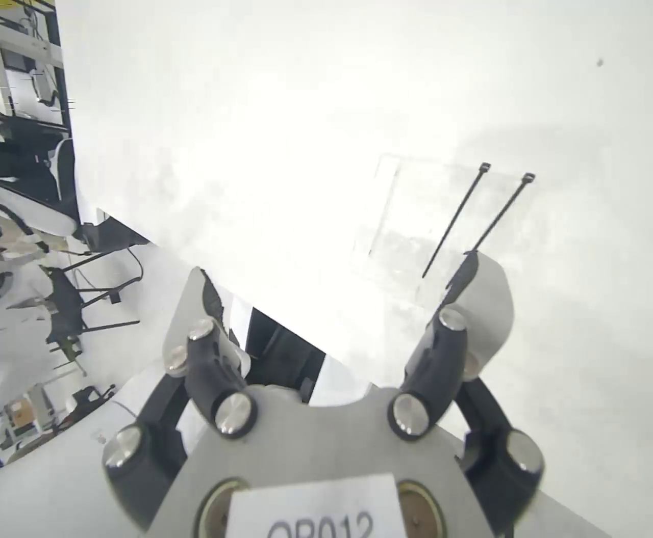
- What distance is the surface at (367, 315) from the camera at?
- 237 mm
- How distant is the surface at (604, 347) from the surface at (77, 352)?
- 5871 mm
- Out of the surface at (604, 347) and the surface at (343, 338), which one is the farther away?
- the surface at (343, 338)
